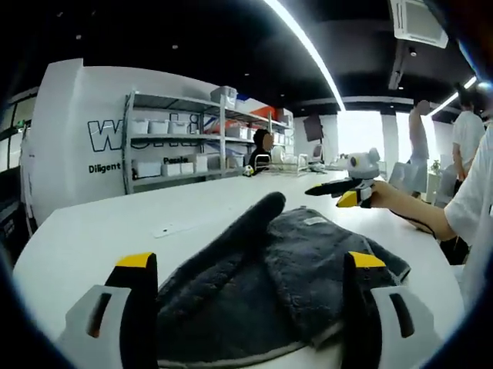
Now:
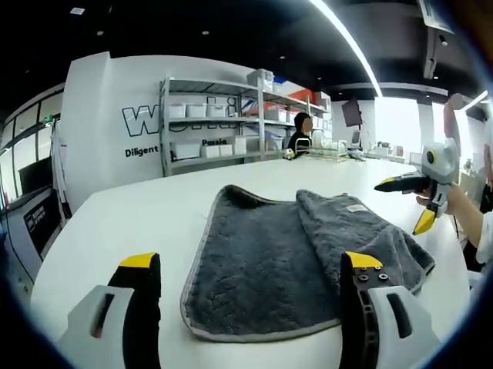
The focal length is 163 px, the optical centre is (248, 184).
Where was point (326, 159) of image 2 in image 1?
[286, 174]
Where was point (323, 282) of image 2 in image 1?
[276, 303]
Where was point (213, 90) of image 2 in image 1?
[177, 106]
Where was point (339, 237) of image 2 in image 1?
[293, 252]
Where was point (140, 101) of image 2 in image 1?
[105, 115]
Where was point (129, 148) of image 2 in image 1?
[93, 164]
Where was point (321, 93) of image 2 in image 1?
[284, 110]
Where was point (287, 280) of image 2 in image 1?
[235, 302]
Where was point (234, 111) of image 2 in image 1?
[196, 128]
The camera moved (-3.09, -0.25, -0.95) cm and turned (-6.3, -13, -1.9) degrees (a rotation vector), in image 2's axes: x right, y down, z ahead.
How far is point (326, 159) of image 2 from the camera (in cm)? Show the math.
In image 1: (286, 174)
Lens distortion: too large to triangulate
Depth ≈ 125.1 cm
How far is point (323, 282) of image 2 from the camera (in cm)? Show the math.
In image 1: (276, 303)
Lens distortion: too large to triangulate
Depth ≈ 14.8 cm
